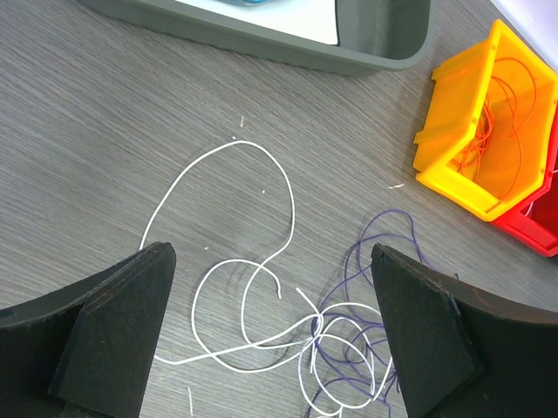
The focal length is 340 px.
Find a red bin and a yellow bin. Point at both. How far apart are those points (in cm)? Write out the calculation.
Red bin: at (526, 218), depth ≈ 39.6 cm
Yellow bin: at (510, 173), depth ≈ 39.0 cm
Gap across the image ≈ 5.6 cm
Depth gap = 39.6 - 39.0 = 0.6 cm
Distance = √(gap across the image² + depth gap²) = √(5.6² + 0.6²) = 5.6 cm
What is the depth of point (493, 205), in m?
0.383
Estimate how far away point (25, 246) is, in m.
0.240
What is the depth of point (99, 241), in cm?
25.9
